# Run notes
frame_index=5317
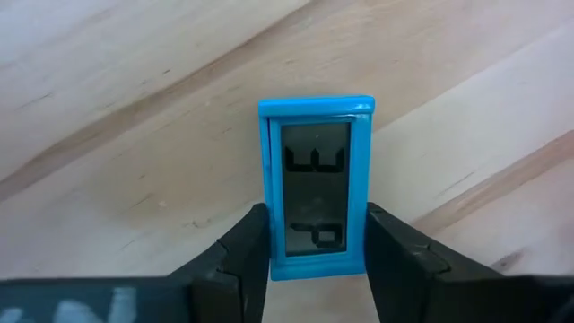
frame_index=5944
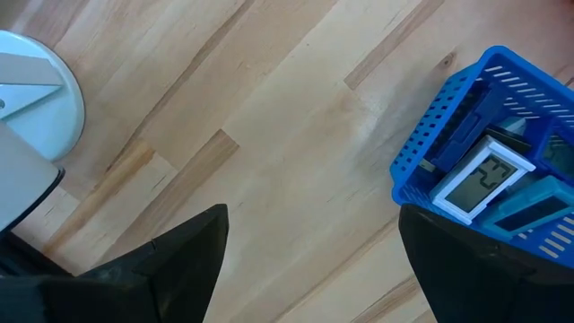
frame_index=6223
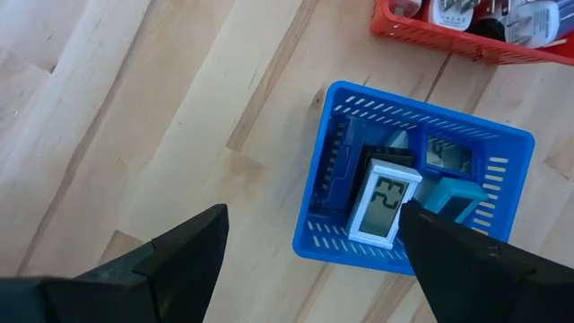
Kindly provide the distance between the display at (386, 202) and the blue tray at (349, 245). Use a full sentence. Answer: The 3D distance between the display at (386, 202) and the blue tray at (349, 245) comes to 41 millimeters.
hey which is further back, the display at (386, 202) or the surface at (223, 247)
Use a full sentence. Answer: Checking the display at (386, 202) against the surface at (223, 247), the farther from the camera turns out to be the display at (386, 202).
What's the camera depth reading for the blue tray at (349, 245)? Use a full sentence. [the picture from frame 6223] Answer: From where the picture was taken, the blue tray at (349, 245) is about 210 millimeters away.
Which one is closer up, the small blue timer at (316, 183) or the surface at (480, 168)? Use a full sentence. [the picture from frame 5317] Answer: In the comparison between the small blue timer at (316, 183) and the surface at (480, 168), the closer to the camera is the small blue timer at (316, 183).
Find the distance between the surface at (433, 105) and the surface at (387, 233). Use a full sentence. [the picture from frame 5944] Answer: Measured point to point, the surface at (433, 105) and the surface at (387, 233) are 119 millimeters apart.
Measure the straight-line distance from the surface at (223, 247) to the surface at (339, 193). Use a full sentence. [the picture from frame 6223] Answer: The actual distance between the surface at (223, 247) and the surface at (339, 193) is close to 107 millimeters.
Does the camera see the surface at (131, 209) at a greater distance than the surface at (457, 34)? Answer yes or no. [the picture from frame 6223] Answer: Yes.
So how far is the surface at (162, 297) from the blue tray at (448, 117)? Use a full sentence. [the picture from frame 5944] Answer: The vector from the surface at (162, 297) to the blue tray at (448, 117) has a length of 184 millimeters.
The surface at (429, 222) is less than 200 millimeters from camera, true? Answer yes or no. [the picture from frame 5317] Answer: Yes.
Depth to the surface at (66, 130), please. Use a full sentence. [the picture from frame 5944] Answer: The range from the camera to the surface at (66, 130) is 227 millimeters.
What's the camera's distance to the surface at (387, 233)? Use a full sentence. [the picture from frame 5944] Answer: The picture puts the surface at (387, 233) at a depth of 265 millimeters.
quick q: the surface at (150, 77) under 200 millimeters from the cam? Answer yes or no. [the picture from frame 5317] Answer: Yes.
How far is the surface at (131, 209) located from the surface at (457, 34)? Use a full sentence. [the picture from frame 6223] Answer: The surface at (131, 209) and the surface at (457, 34) are 266 millimeters apart.
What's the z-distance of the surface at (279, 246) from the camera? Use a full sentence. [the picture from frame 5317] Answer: The camera is separated from the surface at (279, 246) by 99 millimeters.
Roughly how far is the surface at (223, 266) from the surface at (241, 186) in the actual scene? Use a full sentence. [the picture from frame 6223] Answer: The actual distance between the surface at (223, 266) and the surface at (241, 186) is close to 69 millimeters.
